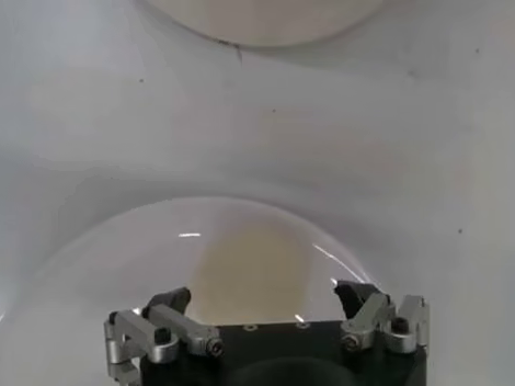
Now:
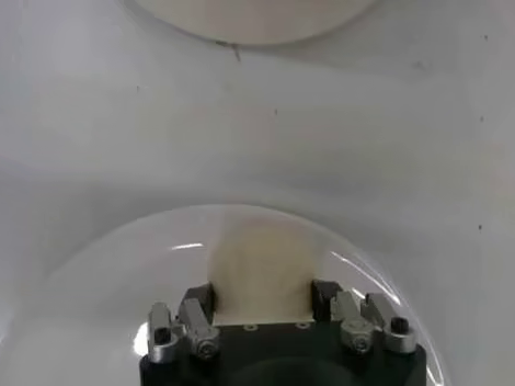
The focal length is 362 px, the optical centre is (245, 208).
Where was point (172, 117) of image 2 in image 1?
[173, 112]
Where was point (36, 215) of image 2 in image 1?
[39, 199]
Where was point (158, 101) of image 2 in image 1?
[160, 95]
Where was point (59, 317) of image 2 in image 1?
[58, 297]
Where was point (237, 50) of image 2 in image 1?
[239, 51]
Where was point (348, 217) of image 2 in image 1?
[337, 216]
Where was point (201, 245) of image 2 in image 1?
[198, 235]
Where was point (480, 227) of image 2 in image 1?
[460, 232]
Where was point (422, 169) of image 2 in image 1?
[409, 174]
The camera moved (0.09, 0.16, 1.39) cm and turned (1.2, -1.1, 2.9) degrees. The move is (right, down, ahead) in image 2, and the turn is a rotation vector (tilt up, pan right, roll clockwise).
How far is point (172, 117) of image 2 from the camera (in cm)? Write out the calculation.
Match in image 1: (173, 112)
Lens distortion: small
With the camera's turn undone = (173, 112) rotated by (-1.2, 1.1, -2.9) degrees = (176, 124)
Disparity in y = 124 - 117 = 7 px, too small to triangulate
Depth by eye ≈ 28.1 cm
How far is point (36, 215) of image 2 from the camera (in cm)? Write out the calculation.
Match in image 1: (39, 199)
Lens distortion: small
With the camera's turn undone = (39, 199) rotated by (-1.2, 1.1, -2.9) degrees = (48, 217)
Disparity in x = 48 - 36 = 12 px
Pixels from centre = 48 - 245 = -197 px
Depth = (focal length × move right - pixels from centre × move ahead) / disparity = (362 × 0.09 - (-197) × 1.39) / 12 = (32.58 - (-273.83)) / 12 = 306.41 / 12 = 25.5 cm
